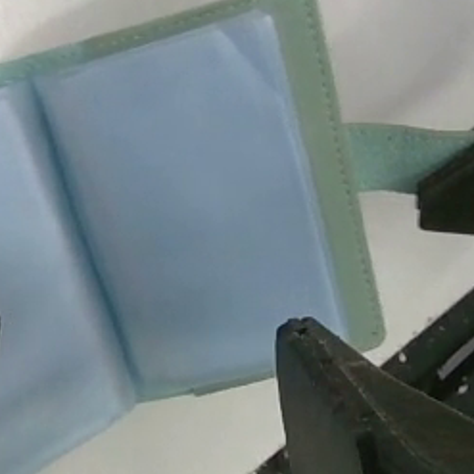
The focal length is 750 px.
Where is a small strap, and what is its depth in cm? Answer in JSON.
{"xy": [396, 156], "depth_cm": 20.1}
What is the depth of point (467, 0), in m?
0.299
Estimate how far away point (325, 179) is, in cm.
18.9
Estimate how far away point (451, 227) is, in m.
0.202
